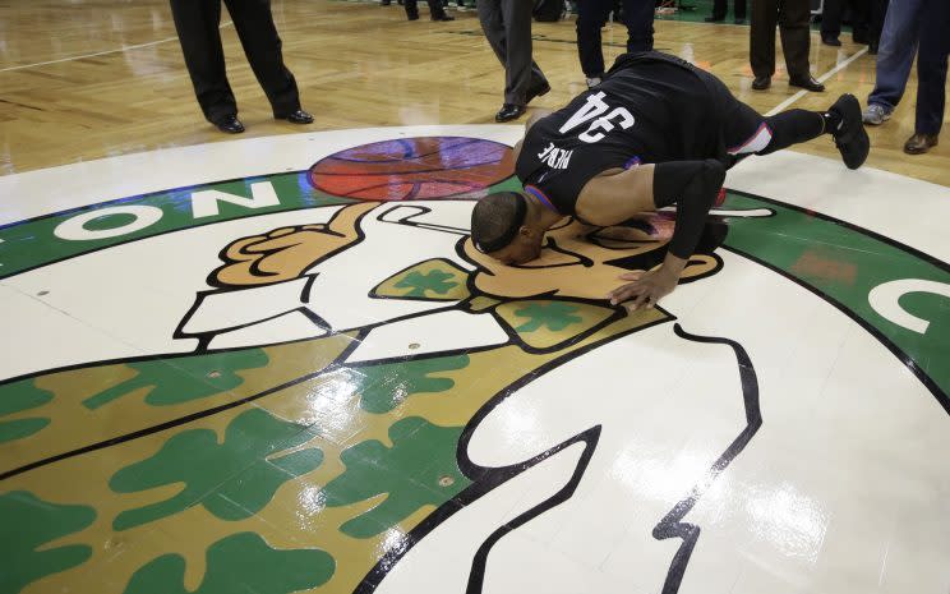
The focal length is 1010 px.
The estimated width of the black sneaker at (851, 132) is 13.9 centimetres.
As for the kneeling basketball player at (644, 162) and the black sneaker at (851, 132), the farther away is the black sneaker.
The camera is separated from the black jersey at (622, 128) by 354.1 centimetres.
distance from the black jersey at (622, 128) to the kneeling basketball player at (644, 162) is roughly 14.4 centimetres
